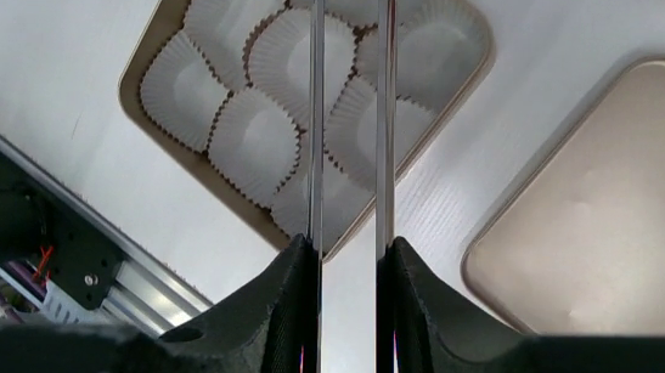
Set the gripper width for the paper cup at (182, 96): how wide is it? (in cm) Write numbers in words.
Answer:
five centimetres
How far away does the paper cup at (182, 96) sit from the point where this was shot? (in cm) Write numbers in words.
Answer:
thirty-five centimetres
